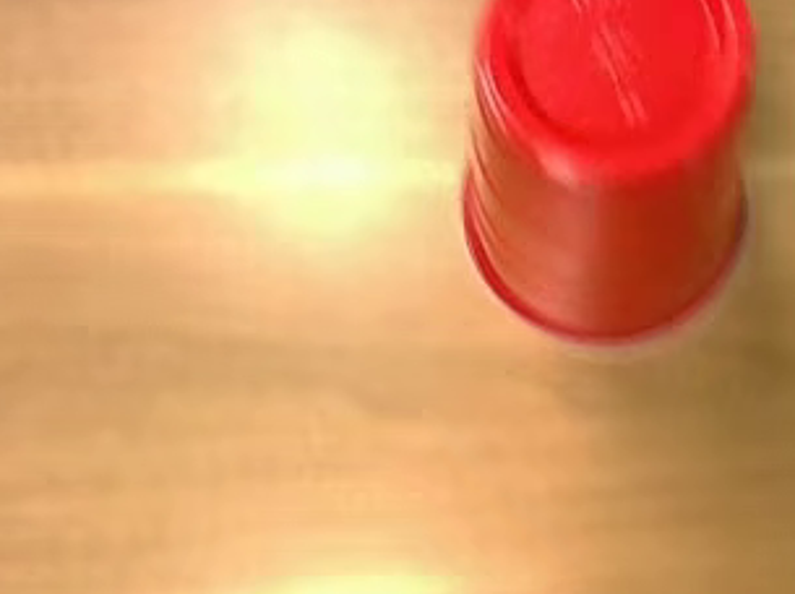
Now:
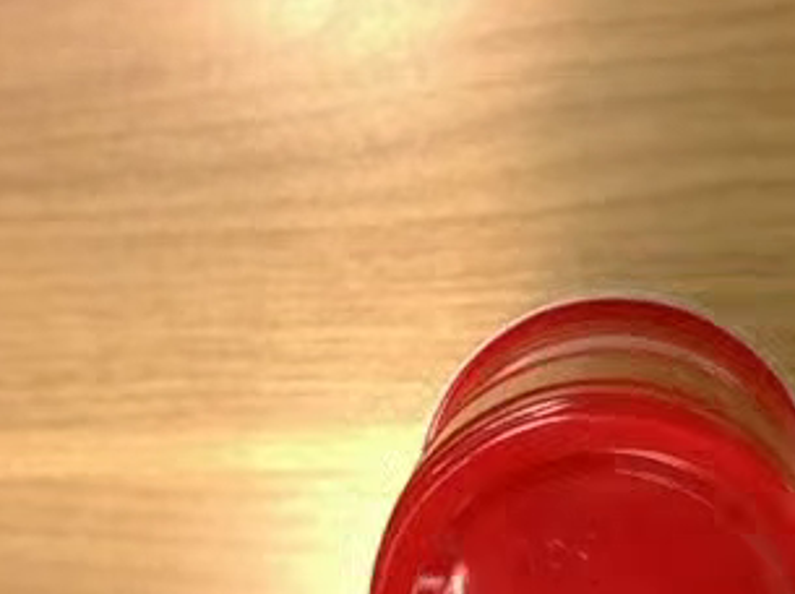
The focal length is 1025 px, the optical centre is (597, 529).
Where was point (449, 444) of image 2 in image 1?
out of view
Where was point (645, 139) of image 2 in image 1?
out of view
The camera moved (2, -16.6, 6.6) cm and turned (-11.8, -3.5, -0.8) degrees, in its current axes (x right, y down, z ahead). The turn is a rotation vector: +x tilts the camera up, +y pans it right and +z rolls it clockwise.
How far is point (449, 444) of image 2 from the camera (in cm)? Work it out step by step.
Match in image 1: out of view, so can't triangulate
Depth ≈ 13.0 cm
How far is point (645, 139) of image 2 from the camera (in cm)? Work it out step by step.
Match in image 1: out of view, so can't triangulate
Depth ≈ 22.3 cm
